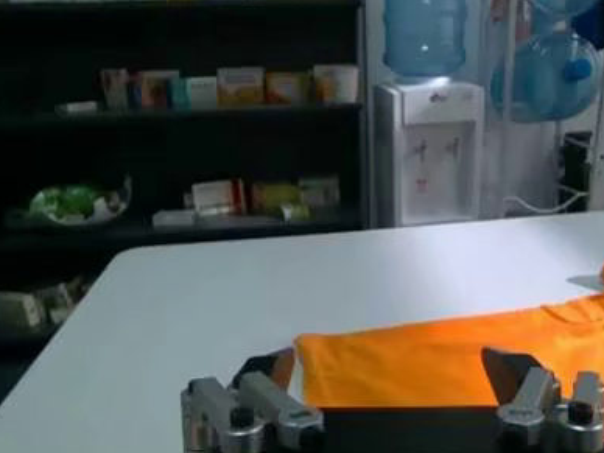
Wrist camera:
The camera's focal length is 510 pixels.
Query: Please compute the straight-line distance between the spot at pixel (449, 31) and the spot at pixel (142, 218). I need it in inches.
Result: 47.2 inches
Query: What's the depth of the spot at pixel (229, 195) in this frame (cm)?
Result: 189.6 centimetres
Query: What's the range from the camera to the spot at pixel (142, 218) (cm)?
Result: 186.6 centimetres
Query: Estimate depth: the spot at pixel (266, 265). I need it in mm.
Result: 622 millimetres
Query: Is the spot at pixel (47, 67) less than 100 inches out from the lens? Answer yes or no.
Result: Yes
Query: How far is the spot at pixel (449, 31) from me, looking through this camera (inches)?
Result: 60.7 inches
